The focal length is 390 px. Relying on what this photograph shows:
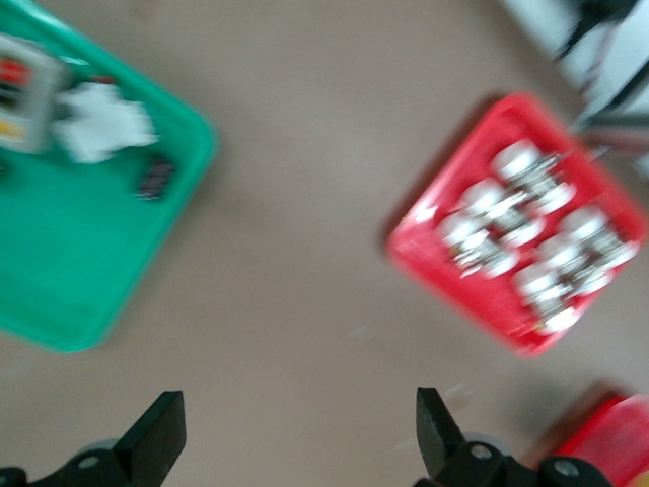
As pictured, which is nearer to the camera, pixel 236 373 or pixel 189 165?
pixel 189 165

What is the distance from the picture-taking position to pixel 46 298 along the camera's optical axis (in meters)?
0.48

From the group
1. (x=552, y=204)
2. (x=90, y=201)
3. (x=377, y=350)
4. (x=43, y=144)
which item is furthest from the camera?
(x=377, y=350)

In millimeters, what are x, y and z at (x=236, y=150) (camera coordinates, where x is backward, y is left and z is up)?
(-460, 107, 114)

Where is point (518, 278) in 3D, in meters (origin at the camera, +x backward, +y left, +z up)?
(-0.576, -0.281, -0.045)

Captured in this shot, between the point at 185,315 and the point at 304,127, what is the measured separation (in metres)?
0.29

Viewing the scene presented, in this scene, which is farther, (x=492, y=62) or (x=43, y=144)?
(x=492, y=62)

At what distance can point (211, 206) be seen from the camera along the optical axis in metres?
0.48

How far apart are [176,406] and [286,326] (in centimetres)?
40.8

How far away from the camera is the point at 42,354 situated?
19.74 inches

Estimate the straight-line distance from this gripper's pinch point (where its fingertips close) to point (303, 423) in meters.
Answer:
0.49

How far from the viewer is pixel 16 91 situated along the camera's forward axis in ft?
1.19

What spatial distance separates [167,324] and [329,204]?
264 mm

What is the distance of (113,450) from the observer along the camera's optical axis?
112 mm

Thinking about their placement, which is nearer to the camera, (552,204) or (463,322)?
(552,204)

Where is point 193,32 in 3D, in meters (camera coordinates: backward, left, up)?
(-0.415, 0.143, 0.229)

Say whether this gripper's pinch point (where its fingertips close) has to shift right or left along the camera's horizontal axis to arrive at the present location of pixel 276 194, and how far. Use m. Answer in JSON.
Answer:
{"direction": "left", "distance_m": 0.053}

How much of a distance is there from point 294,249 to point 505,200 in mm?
285

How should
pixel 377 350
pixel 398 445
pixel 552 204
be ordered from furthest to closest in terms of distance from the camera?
pixel 398 445
pixel 377 350
pixel 552 204

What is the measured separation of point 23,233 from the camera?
0.45m

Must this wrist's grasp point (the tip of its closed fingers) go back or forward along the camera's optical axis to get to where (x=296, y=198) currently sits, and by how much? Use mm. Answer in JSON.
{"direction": "forward", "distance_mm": 327}

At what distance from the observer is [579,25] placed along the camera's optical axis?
47.2cm

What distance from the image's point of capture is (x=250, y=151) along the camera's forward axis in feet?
1.52

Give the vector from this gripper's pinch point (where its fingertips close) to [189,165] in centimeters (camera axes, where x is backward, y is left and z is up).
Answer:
(-26.9, 14.3, 15.3)

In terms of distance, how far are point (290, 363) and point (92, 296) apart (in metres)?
0.27

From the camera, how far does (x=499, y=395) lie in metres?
0.65

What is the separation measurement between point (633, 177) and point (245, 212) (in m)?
0.54
